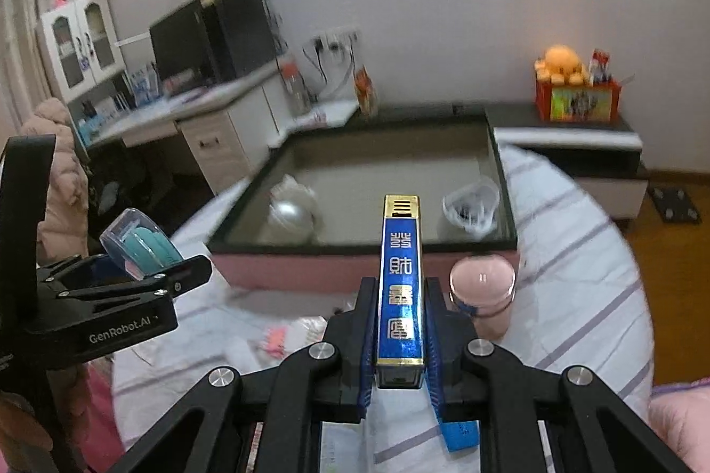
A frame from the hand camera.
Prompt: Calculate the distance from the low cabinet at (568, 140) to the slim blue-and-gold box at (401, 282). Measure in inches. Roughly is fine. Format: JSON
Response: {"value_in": 44}

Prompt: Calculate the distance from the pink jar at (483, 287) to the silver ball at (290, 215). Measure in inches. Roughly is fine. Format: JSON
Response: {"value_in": 8}

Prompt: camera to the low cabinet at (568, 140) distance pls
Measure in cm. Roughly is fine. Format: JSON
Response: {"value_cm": 102}

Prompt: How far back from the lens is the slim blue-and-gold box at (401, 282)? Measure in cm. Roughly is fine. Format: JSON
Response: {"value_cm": 11}

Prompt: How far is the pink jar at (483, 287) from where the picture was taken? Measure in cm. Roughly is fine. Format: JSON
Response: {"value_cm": 21}

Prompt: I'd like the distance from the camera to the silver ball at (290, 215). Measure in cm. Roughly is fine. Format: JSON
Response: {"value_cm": 32}

